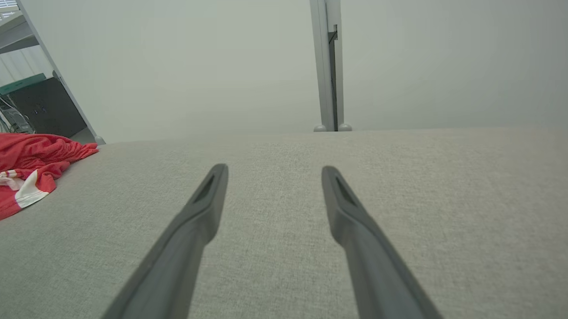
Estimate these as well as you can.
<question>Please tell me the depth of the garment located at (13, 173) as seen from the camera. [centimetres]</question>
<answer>The depth is 37.7 cm.</answer>
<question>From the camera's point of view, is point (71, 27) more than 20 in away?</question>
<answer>Yes.</answer>
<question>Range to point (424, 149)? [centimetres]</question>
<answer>31.5 cm or so.</answer>
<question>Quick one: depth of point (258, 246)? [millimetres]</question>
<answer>218 mm from the camera.</answer>
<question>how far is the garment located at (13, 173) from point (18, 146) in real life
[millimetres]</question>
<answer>Just about 51 mm.</answer>
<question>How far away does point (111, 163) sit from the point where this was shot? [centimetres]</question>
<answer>Estimated at 44.4 cm.</answer>
